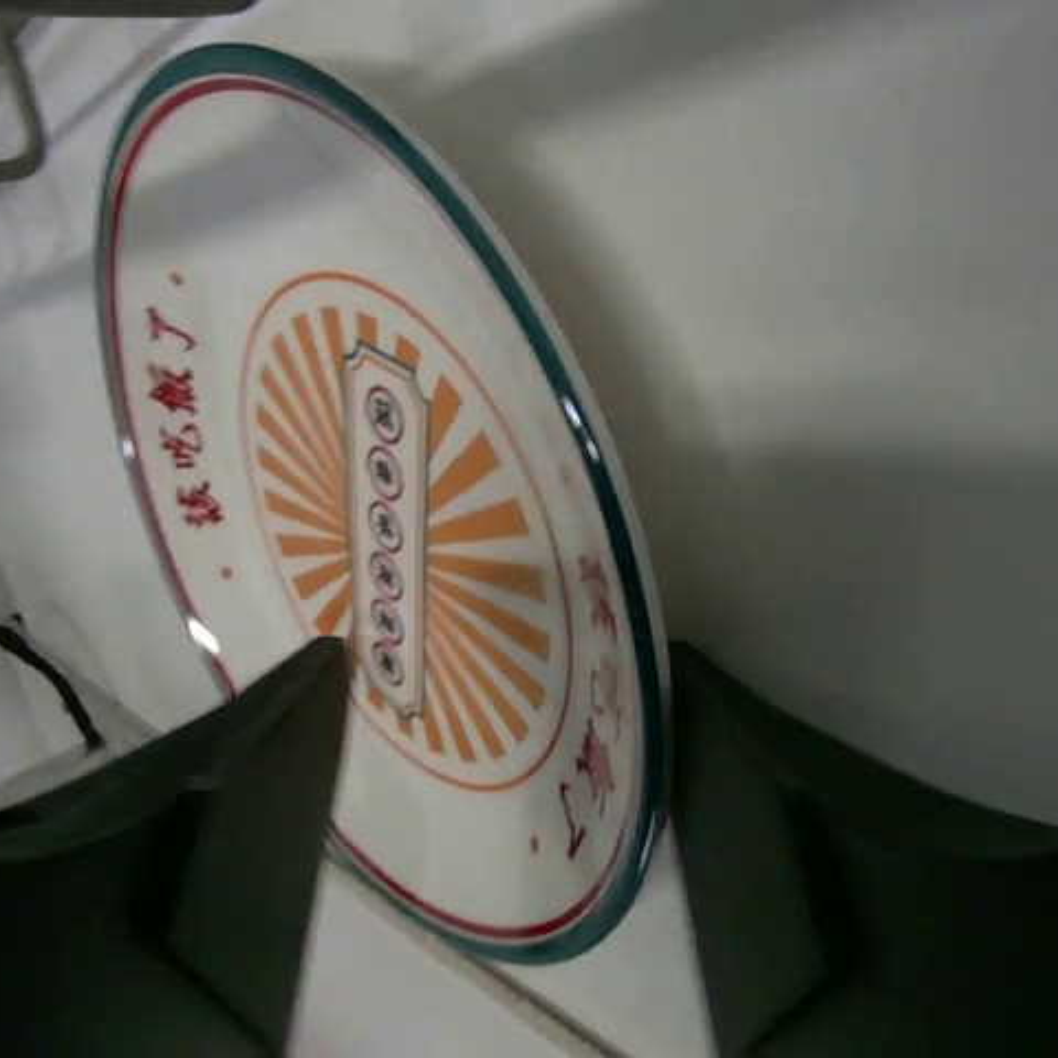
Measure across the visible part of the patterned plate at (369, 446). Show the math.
True size: about 18.0 cm
Edge pixels: (206, 48), (566, 958)
Apparent size = sqrt((566 - 206)^2 + (958 - 48)^2) = 979 px
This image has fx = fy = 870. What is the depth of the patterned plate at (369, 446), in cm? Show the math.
Depth = focal length * true size / apparent size = 870 * 18.0 / 979 = 16.0 cm
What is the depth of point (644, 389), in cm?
12.5
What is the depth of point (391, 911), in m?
0.275
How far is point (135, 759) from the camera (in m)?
0.094
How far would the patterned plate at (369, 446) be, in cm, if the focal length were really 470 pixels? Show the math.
Depth = focal length * true size / apparent size = 470 * 18.0 / 979 = 8.6 cm
